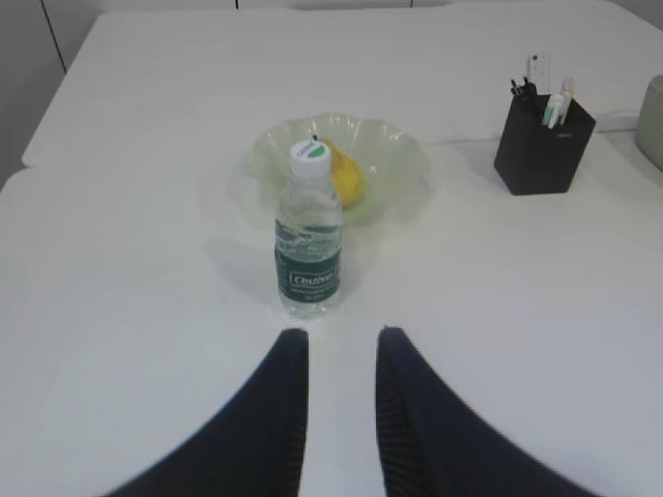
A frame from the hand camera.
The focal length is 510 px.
[request] Would you say the bottle at <309, 214> is wider than 3 cm?
[reply] Yes.
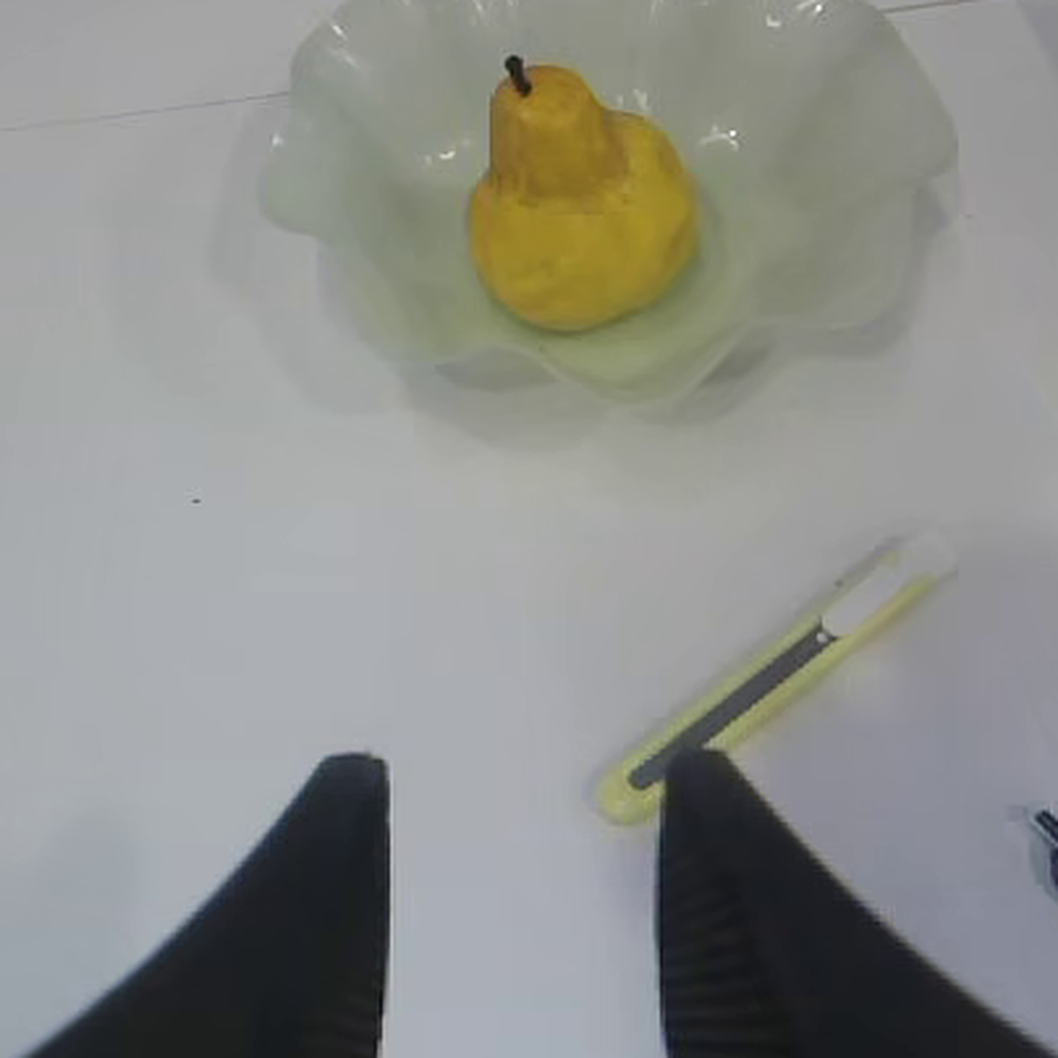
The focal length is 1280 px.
[request] Would you say the pear at <582, 210> is wider than 5 cm?
[reply] Yes.
